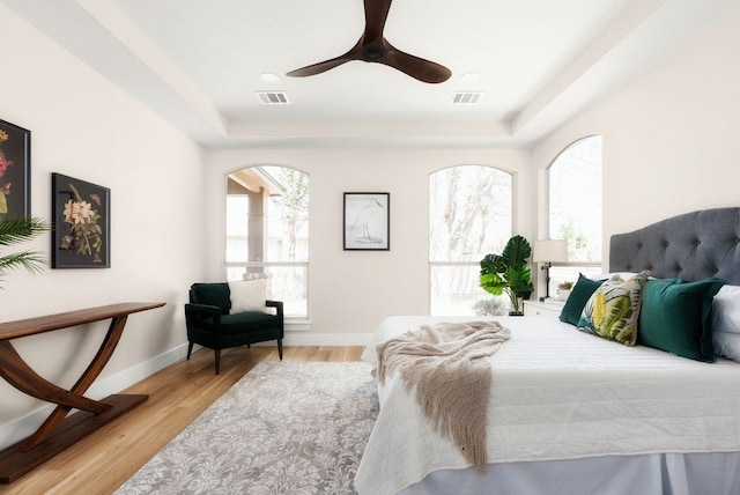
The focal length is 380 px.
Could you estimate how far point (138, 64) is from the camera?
2779mm

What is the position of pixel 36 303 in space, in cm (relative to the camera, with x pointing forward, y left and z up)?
(240, 213, -36)

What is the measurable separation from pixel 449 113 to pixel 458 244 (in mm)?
1667

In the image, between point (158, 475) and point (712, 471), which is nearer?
point (712, 471)

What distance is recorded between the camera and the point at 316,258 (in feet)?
15.9

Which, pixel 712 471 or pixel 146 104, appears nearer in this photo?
pixel 712 471

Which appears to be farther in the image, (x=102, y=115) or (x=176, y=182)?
(x=176, y=182)

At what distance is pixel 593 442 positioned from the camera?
5.04ft

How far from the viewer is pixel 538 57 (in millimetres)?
3055

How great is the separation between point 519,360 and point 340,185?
352cm

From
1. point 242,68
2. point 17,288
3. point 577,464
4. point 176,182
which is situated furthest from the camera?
point 176,182

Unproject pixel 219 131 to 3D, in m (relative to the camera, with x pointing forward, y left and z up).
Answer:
(4.21, 1.69, 1.30)

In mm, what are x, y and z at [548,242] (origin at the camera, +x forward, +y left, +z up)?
(3926, -1868, 54)

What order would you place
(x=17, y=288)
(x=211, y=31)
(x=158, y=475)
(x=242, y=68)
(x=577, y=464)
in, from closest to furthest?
1. (x=577, y=464)
2. (x=158, y=475)
3. (x=17, y=288)
4. (x=211, y=31)
5. (x=242, y=68)

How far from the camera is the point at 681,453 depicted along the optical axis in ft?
5.04

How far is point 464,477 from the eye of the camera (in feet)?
4.92

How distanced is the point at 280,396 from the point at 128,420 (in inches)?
40.8

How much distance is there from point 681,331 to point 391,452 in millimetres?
1530

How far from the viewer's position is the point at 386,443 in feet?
5.10

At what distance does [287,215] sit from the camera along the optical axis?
4.96 m

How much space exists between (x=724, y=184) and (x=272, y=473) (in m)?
3.08

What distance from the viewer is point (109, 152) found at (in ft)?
10.1
